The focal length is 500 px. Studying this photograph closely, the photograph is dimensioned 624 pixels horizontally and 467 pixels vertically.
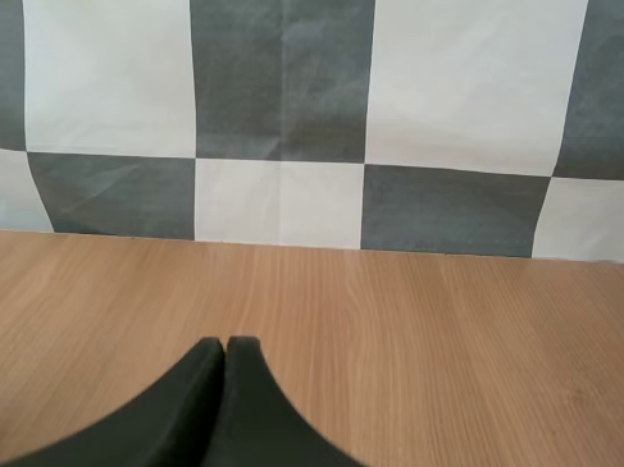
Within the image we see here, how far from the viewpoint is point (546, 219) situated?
0.444 meters

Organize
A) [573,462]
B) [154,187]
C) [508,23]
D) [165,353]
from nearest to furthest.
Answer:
[573,462] < [165,353] < [508,23] < [154,187]

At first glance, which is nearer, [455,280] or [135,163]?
[455,280]

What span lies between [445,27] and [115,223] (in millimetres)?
338

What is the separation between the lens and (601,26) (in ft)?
1.236

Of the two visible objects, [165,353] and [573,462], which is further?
[165,353]

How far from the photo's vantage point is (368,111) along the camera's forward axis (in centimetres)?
42.7

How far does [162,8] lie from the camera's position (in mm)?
410

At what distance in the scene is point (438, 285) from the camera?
41.6 cm

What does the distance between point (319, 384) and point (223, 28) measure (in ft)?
0.978

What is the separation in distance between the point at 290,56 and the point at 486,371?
288 mm

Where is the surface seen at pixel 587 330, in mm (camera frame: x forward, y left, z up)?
(372, -200, -71)

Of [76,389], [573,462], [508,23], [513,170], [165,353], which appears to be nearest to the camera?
[573,462]

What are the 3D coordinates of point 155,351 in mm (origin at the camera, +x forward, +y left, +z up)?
(332, 106, -80)

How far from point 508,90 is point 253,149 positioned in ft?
0.717

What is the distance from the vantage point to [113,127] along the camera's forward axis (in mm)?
444

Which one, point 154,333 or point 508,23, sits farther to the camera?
point 508,23

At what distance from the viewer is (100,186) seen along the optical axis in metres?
0.457

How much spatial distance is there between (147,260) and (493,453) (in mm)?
304

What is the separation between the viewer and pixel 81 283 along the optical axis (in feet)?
1.296

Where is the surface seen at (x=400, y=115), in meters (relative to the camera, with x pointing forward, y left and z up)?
(0.424, -0.074, 0.100)

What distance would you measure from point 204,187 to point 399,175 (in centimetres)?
17.7

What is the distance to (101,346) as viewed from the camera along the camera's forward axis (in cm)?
33.3
